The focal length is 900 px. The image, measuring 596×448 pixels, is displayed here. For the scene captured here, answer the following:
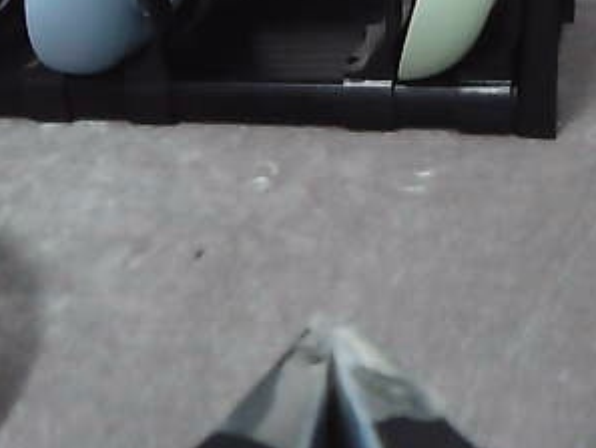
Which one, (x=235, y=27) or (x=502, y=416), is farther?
(x=235, y=27)

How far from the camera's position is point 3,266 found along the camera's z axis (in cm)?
36.9

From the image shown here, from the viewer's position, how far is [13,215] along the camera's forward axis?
39.6 cm

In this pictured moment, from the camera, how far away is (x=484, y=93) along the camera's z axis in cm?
37.4

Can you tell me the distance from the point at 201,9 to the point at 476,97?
6.46 inches

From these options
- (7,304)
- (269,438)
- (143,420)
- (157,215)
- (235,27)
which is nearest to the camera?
(269,438)

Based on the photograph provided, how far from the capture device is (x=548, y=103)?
0.369 m

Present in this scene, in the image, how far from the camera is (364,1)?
0.477 m

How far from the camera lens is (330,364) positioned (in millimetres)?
116

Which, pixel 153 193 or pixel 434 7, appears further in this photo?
pixel 153 193

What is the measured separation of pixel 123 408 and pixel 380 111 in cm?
17.3

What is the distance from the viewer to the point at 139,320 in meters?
0.329

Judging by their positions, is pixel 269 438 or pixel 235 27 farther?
pixel 235 27

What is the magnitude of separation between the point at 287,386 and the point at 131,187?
0.299m

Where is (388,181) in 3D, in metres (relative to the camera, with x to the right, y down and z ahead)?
(0.037, -0.017, 0.369)

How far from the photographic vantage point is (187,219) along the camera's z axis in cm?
37.2

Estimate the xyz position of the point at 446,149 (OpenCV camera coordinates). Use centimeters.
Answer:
(6.3, -3.2, 38.0)

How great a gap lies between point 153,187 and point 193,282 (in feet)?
0.231

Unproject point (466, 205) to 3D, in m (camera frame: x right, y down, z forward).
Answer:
(0.065, -0.007, 0.348)

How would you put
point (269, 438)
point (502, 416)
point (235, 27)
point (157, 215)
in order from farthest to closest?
1. point (235, 27)
2. point (157, 215)
3. point (502, 416)
4. point (269, 438)

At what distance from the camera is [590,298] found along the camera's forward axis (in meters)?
0.298

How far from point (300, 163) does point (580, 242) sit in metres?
0.127
